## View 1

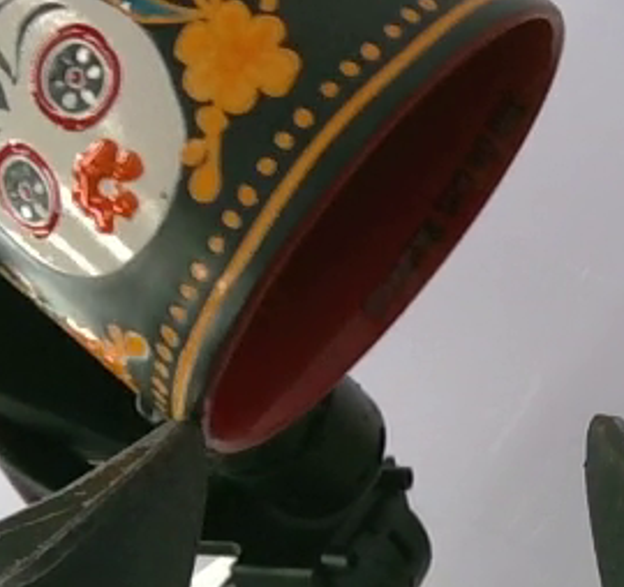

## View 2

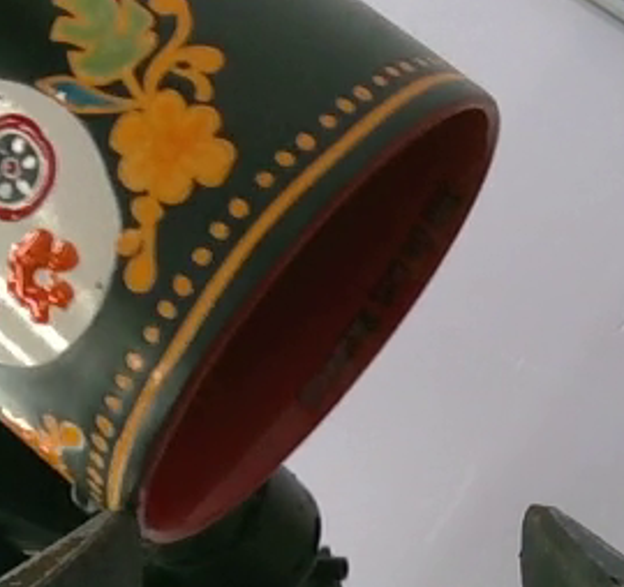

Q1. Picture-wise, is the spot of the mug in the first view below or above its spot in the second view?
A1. above

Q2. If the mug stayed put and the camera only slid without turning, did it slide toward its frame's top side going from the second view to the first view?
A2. no

